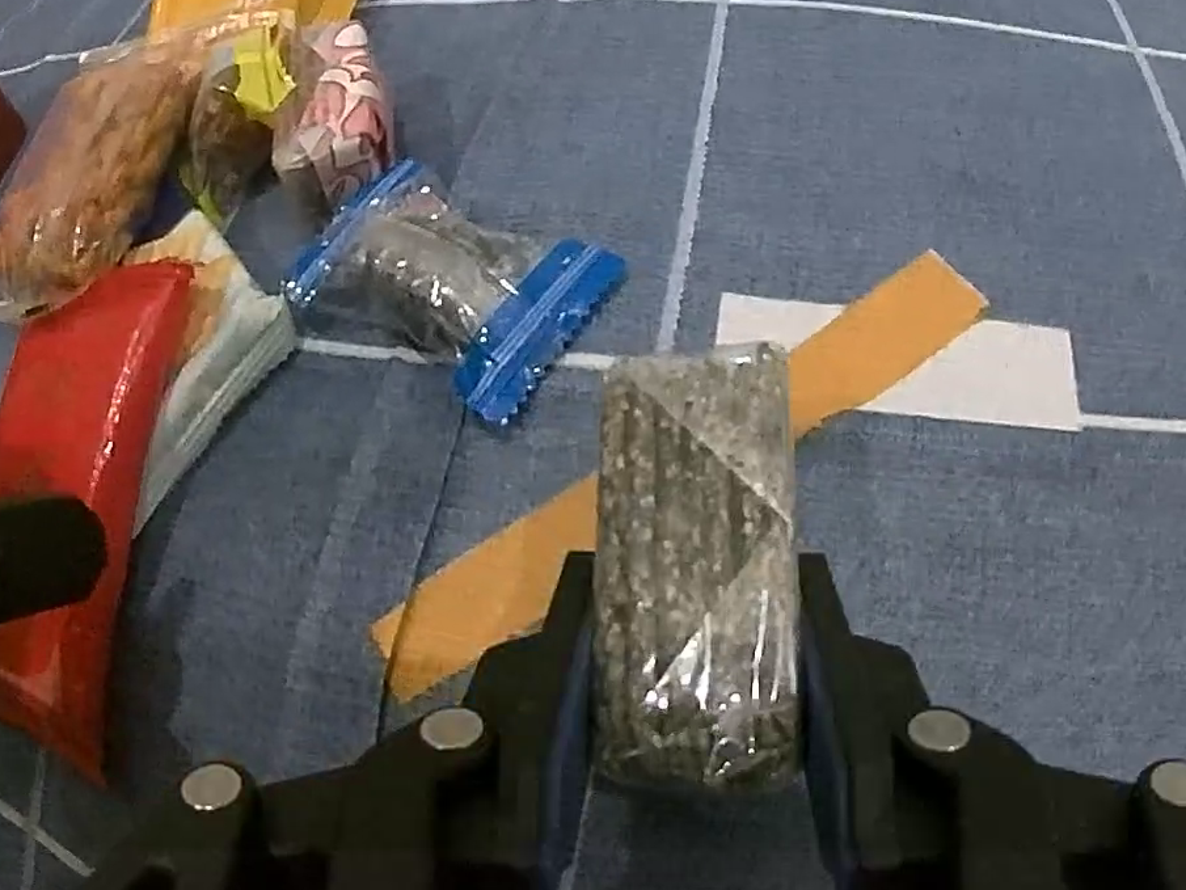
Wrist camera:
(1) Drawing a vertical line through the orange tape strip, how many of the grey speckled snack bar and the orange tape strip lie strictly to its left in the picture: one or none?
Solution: None
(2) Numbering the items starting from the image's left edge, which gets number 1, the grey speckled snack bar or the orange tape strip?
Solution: The orange tape strip
